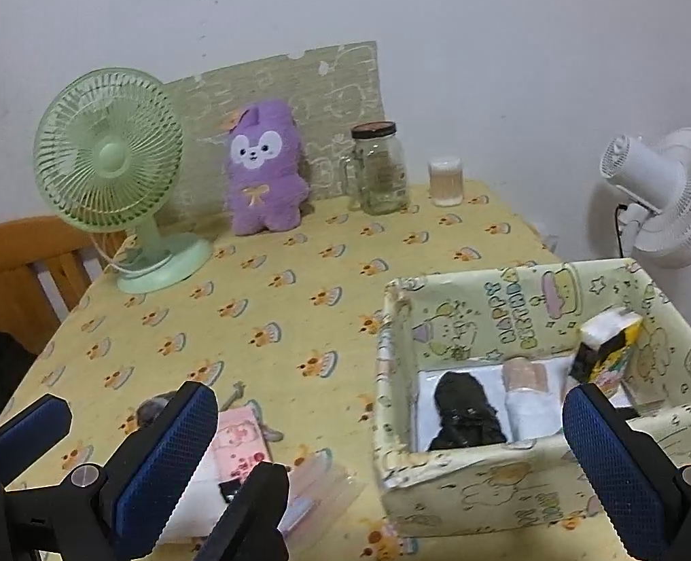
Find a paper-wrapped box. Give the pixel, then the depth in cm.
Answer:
(528, 493), 18.2 cm

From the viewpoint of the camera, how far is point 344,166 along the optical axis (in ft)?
2.47

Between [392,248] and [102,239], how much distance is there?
60.0 cm

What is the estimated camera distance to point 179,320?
0.50 m

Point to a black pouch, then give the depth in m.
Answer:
[464, 411], 0.248 m

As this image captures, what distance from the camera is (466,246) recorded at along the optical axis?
0.53m

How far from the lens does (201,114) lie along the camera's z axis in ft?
2.26

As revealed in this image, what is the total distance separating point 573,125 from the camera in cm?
71.0

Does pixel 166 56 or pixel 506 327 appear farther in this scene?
pixel 166 56

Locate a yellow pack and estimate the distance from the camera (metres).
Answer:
(607,344), 0.228 metres

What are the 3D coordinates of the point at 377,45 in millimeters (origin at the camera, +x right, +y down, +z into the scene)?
(47, -405, 642)

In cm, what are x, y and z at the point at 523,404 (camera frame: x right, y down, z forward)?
(12.6, 9.1, 27.3)

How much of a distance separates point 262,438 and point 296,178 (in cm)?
46.0

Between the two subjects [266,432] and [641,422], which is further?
[266,432]

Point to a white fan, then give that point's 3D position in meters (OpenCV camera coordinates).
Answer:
(671, 201), at (0.588, -0.142, 0.582)

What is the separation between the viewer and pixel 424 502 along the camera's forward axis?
183 millimetres

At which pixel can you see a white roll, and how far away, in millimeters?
[532,405], 272 millimeters

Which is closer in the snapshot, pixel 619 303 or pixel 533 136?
pixel 619 303

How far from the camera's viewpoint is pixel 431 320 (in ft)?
1.00

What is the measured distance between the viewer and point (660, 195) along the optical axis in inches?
23.11

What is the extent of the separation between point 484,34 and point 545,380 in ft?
2.06

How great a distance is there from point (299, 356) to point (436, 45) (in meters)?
0.58
